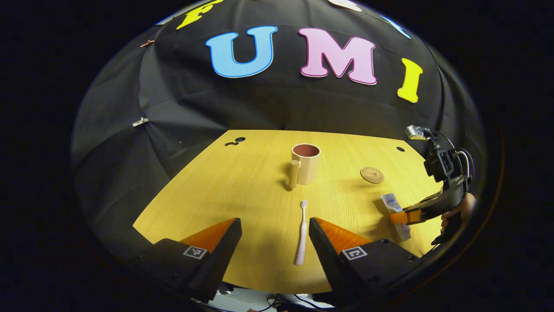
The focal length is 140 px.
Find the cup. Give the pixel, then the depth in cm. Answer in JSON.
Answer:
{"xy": [306, 163], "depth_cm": 32.8}

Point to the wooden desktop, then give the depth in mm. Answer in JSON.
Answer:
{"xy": [216, 190], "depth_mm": 345}

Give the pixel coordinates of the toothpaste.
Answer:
[391, 203]

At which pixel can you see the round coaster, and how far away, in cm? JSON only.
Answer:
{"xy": [372, 175], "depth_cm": 37.7}

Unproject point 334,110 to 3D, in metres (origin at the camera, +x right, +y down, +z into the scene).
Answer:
(0.265, -0.256, 0.553)

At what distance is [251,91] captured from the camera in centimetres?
55.9

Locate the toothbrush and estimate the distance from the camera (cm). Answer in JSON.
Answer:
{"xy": [303, 234], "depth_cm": 23.2}

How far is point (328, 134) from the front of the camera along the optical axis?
2.131 ft

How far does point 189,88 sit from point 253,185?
66.6 centimetres

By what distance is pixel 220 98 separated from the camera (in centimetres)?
59.4

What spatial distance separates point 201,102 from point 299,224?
75.5 centimetres

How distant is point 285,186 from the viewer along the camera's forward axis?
1.180ft

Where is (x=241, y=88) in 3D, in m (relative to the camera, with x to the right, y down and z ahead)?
(-0.160, -0.377, 0.547)

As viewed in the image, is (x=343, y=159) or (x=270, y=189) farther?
(x=343, y=159)

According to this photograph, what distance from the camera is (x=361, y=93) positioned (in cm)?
46.6

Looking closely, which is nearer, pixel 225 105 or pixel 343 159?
pixel 343 159

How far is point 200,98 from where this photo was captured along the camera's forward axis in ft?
1.914

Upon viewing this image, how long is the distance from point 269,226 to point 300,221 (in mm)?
65

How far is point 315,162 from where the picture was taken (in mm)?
333

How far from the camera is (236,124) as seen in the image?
707 mm

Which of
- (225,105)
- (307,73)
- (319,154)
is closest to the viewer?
(319,154)

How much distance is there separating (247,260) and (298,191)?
8.83 inches
